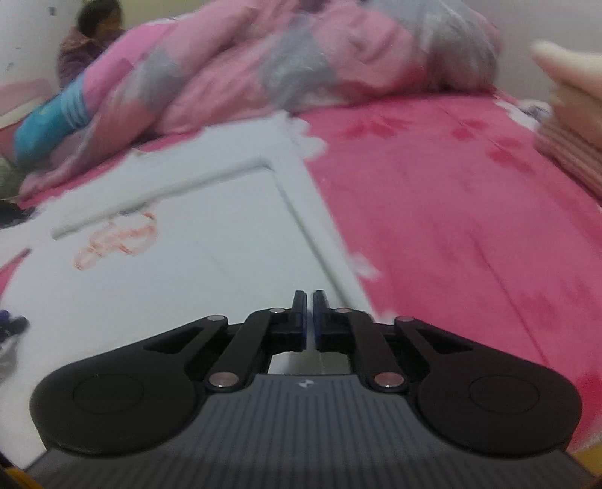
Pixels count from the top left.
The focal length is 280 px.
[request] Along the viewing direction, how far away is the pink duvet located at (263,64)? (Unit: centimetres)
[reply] About 49.5 centimetres
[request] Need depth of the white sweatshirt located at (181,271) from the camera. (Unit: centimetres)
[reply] About 21.5 centimetres
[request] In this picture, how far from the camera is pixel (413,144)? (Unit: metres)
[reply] About 0.333 metres
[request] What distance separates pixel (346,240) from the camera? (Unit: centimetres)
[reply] About 21.1 centimetres
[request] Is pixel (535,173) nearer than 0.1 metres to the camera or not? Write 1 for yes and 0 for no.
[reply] 0
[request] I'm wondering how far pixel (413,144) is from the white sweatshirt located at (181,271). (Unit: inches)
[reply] About 12.1 inches
